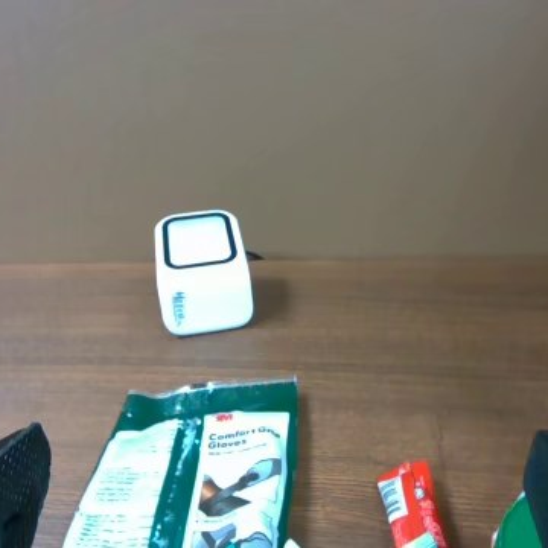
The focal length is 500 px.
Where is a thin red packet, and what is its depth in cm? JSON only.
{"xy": [405, 486], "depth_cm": 28.7}
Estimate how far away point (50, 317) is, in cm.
53.2
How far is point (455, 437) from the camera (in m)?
0.344
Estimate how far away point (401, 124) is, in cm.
55.4
